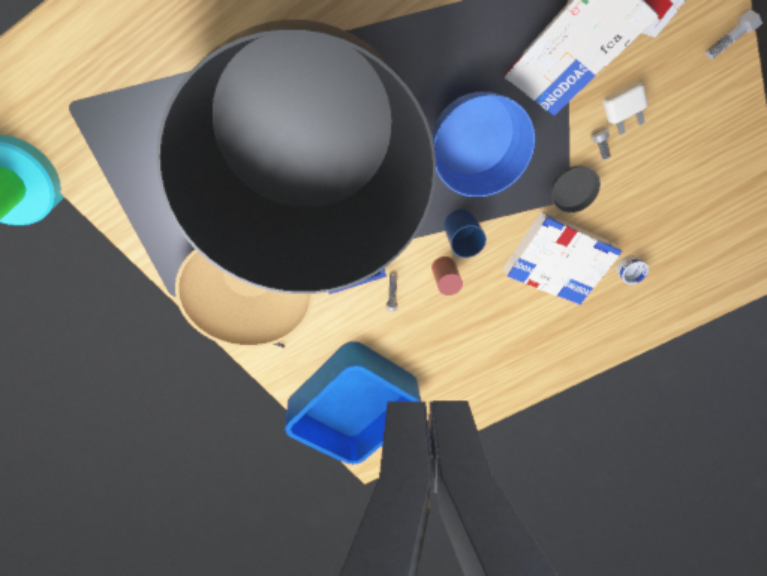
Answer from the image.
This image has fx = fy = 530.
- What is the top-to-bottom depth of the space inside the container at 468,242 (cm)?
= 4
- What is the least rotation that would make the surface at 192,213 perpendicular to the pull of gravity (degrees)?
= 89
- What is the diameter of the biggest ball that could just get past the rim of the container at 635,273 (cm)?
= 3
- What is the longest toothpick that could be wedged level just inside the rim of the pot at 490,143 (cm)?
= 10
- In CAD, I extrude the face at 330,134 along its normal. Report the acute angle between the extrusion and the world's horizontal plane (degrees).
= 90
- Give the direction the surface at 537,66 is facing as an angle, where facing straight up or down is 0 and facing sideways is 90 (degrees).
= 18
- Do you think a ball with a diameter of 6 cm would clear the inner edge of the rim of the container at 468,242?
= no
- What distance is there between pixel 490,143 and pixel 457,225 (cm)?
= 9
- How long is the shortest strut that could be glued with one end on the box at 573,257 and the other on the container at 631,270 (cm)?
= 2
